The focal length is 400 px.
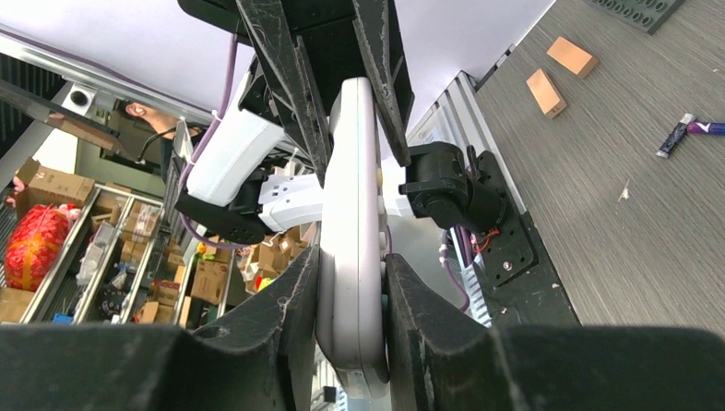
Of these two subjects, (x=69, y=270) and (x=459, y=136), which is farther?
(x=69, y=270)

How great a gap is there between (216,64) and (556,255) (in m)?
0.593

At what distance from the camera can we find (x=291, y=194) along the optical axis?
50.2cm

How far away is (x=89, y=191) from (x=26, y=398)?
15.001 ft

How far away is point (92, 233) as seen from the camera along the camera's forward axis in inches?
147.50

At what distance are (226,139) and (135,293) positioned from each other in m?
3.834

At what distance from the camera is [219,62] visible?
669 mm

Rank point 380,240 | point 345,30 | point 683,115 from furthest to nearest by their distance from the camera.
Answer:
1. point 683,115
2. point 345,30
3. point 380,240

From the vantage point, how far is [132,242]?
3821 mm

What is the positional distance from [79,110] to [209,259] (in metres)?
3.645

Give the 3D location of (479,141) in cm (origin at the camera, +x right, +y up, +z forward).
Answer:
(18.1, 9.8, 61.9)

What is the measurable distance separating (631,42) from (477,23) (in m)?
0.277

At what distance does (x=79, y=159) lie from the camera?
3909 millimetres

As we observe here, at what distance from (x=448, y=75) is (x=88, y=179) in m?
4.196

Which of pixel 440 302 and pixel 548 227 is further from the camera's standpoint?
pixel 548 227

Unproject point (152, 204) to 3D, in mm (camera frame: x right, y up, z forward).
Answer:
(-2124, 7, 4008)

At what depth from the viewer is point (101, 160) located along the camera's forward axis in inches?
157.33

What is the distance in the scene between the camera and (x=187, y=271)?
3.834 meters

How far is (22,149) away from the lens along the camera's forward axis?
3945 mm

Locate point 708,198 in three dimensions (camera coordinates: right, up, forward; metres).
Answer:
(0.288, 0.006, 0.329)

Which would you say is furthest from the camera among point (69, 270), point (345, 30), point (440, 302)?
point (69, 270)

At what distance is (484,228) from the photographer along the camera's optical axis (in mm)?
511

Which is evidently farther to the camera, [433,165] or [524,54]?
[524,54]
